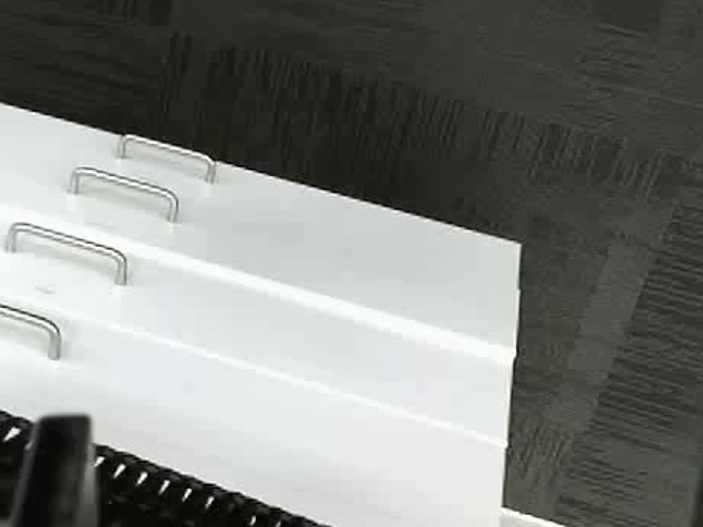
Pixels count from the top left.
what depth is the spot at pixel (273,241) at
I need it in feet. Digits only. 3.5
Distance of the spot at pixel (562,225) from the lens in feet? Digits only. 4.4
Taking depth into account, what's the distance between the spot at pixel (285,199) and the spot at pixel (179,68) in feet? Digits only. 0.8
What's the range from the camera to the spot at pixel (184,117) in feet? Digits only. 4.5
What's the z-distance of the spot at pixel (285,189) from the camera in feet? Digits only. 4.0
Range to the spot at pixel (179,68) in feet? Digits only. 4.4
